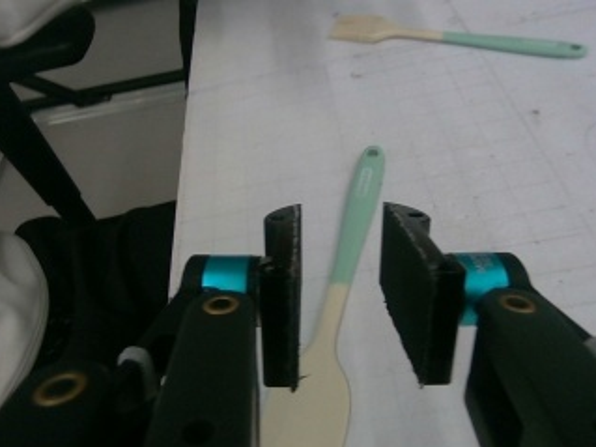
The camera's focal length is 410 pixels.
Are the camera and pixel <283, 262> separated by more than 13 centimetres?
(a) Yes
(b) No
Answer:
(b)
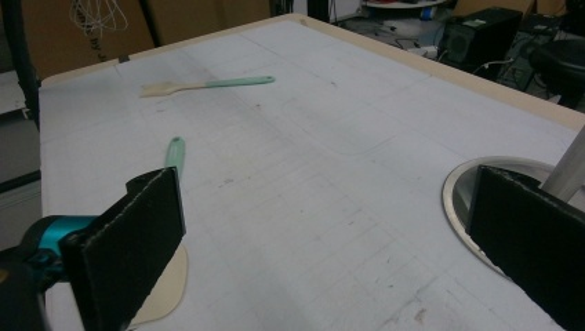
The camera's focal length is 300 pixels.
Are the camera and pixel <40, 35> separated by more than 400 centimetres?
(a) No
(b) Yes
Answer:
(a)
